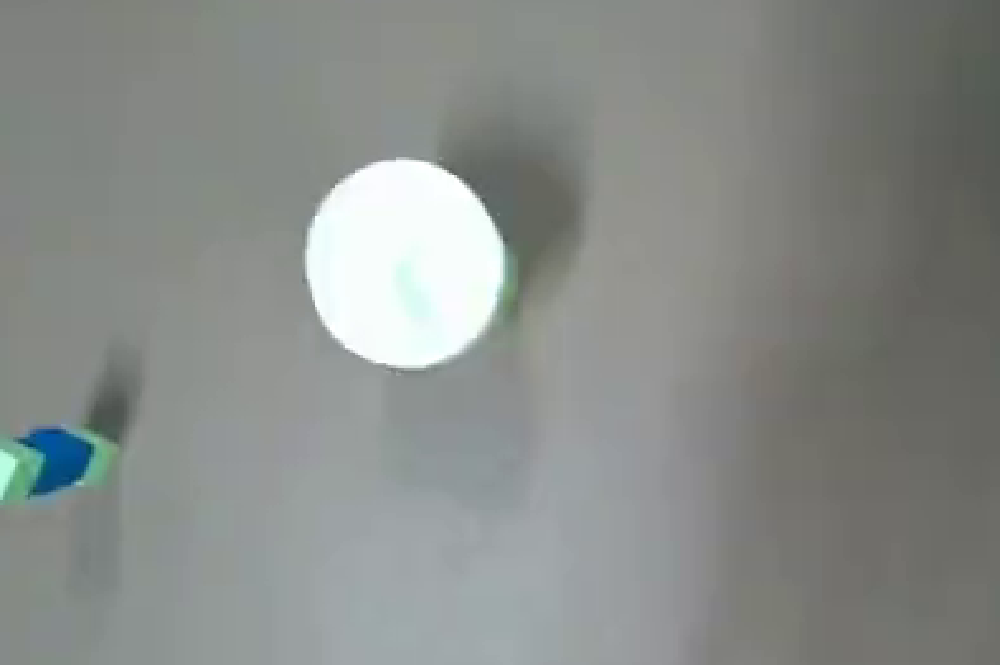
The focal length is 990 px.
Ignore everything else; how wide is the yellow-green cup in cm? Digits only.

7.6

Give the 3D distance separating the small green-and-blue block located at x=34, y=468 and the yellow-green cup located at x=407, y=265. Report lengths in cm. Digits only.

19.2

